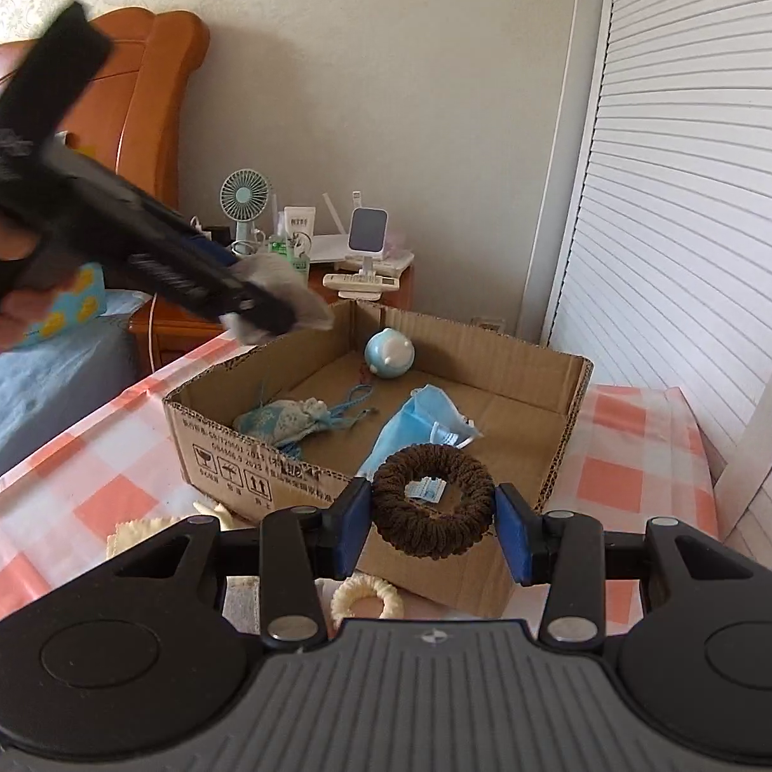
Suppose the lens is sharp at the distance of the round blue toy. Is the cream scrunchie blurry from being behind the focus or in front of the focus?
In front of the focus.
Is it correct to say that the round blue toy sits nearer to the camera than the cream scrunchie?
No.
